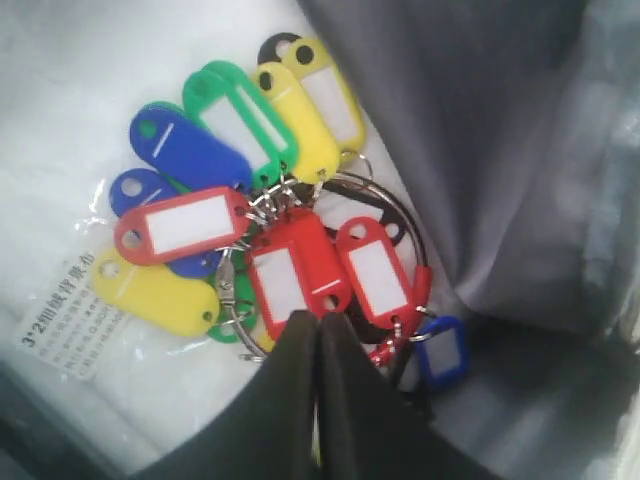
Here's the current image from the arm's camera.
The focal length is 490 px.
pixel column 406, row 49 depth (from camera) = 189 mm
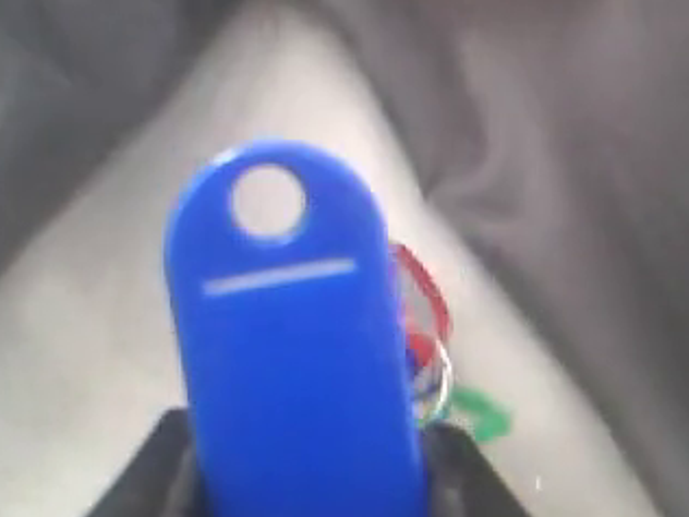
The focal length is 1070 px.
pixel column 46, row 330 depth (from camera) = 285 mm
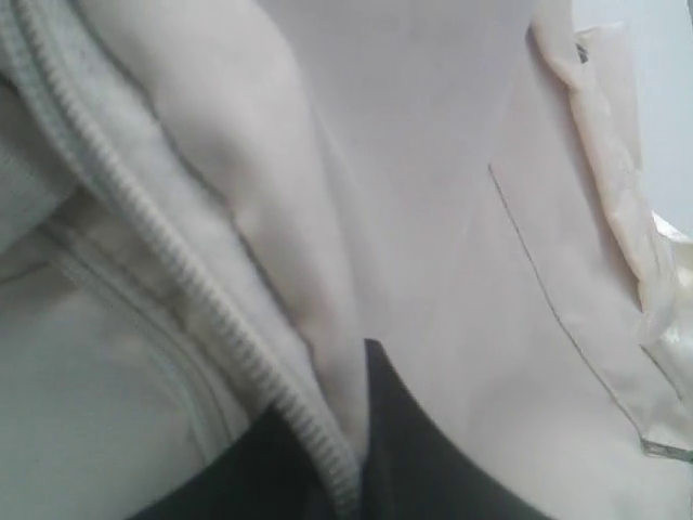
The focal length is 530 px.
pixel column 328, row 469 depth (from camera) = 76 mm
